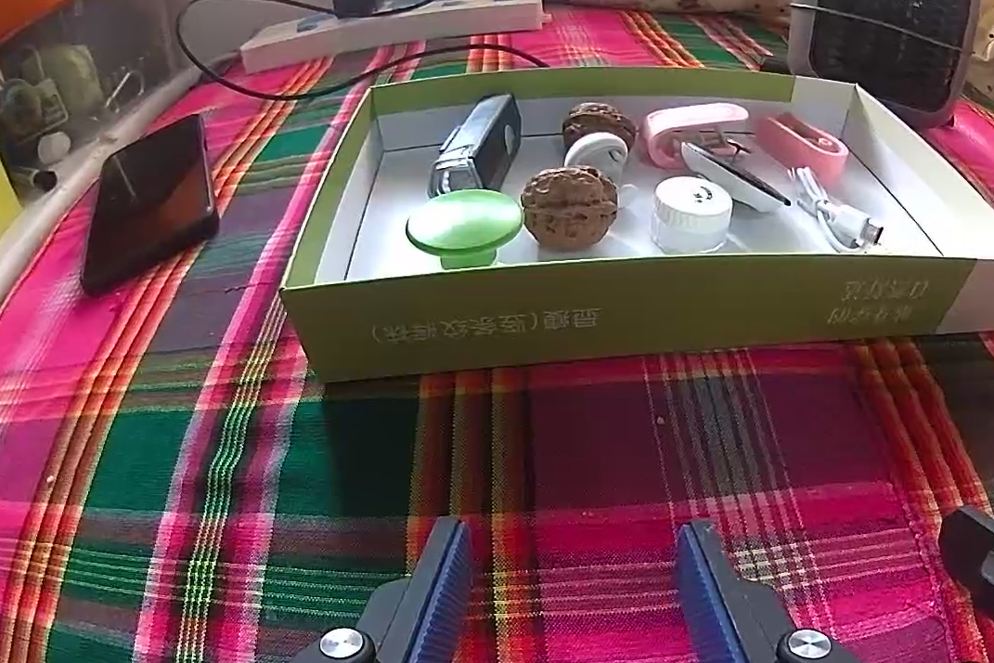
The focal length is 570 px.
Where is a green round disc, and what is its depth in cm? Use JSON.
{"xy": [461, 227], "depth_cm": 14.9}
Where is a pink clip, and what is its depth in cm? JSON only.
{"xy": [786, 138], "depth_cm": 23.0}
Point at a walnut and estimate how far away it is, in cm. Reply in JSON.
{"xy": [590, 117], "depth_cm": 21.5}
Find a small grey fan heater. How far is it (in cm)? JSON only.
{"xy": [884, 5], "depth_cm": 24.1}
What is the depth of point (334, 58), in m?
0.368
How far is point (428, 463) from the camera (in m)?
0.142
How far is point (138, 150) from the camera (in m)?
0.257
